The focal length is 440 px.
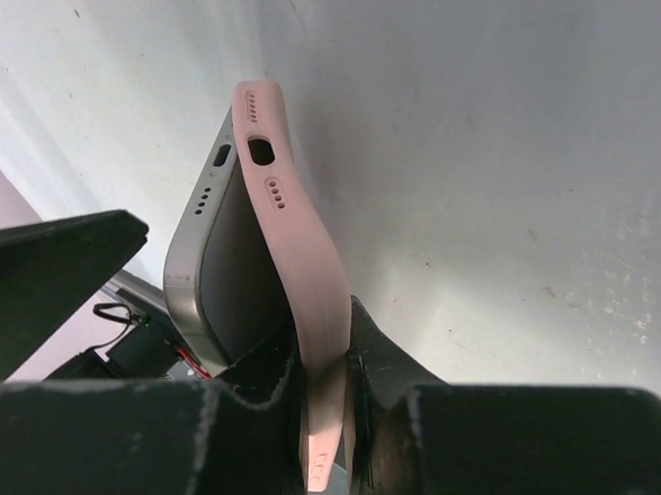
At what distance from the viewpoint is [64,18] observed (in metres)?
0.20

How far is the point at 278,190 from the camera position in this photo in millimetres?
90

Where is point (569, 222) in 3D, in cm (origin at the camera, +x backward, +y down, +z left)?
(-10.6, -0.6, -5.8)

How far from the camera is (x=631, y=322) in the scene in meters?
0.11

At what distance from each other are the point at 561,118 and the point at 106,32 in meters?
0.18

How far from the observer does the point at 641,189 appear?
0.09 m

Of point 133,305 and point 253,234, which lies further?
point 133,305

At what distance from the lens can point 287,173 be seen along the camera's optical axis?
0.308 ft

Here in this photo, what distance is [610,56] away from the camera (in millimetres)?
80

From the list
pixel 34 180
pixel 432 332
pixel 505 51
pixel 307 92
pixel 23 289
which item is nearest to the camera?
pixel 505 51

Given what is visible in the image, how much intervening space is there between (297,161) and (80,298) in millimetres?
83

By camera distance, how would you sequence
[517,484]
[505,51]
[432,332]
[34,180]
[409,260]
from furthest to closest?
[34,180] → [432,332] → [409,260] → [505,51] → [517,484]

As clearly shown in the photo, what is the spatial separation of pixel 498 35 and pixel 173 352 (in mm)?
482

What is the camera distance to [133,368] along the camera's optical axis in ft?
1.51

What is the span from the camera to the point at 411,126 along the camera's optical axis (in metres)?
0.12

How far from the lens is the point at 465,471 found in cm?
3.1

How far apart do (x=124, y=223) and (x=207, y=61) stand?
0.07 meters

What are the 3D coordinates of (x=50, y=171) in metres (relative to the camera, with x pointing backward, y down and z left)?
(-0.407, -0.071, 0.261)

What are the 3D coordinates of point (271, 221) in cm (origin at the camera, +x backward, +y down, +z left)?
(-8.4, -0.5, 1.1)

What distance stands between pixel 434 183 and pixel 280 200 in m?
0.06

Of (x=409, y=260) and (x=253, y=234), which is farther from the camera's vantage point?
(x=409, y=260)

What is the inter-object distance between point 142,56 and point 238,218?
11.1 cm

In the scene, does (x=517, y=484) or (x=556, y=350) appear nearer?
(x=517, y=484)
